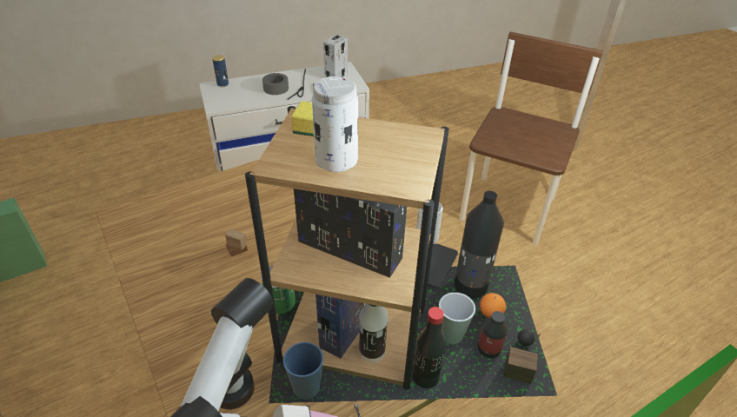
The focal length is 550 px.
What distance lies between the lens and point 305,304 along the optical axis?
1.360 metres

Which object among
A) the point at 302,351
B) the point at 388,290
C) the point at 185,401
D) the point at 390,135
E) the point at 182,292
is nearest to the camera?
the point at 185,401

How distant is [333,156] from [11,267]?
2.208 meters

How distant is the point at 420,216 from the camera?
148.7 cm

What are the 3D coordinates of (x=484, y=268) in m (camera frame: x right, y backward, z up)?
(0.283, -1.332, -0.147)

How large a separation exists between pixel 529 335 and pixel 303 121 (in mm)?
736

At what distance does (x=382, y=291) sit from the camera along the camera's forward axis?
105.7cm

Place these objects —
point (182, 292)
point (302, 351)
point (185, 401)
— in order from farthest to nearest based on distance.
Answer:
point (182, 292) > point (302, 351) > point (185, 401)

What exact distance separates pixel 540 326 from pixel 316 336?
4.445ft

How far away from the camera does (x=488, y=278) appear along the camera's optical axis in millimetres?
1374

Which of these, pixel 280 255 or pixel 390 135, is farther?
pixel 280 255

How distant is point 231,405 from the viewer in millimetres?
1151

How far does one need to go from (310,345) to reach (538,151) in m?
1.693

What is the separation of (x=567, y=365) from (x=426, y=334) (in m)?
1.322

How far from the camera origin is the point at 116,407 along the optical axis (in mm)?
2014

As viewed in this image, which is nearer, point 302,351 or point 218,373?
point 218,373

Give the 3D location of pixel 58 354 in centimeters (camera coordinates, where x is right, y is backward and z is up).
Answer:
(-123.7, -217.9, -58.1)

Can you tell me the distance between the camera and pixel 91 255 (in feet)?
8.465

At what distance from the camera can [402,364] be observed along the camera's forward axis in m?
1.238

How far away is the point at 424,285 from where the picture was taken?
1293 millimetres

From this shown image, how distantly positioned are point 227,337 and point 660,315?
2.143 meters

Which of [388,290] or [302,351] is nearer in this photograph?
[388,290]

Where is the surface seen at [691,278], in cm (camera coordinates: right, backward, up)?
(150.4, -254.2, -32.6)
